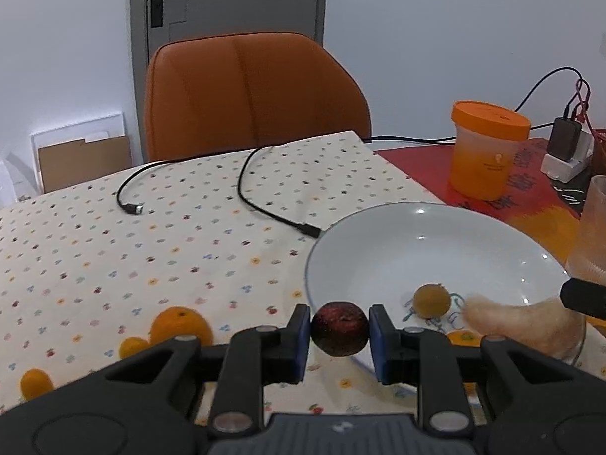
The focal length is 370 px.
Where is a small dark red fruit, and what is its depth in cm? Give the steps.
Location: (339, 328)
Opposite edges: (340, 301), (340, 356)
Apparent size = 356 - 301 = 55 px
Real size ≈ 2.1 cm
Depth = focal length · real size / apparent size = 370 · 2.1 / 55 = 14.1 cm
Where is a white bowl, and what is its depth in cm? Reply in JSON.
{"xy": [377, 253], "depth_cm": 30.3}
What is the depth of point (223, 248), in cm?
31.8
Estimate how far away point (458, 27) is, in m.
0.93
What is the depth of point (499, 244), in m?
0.31
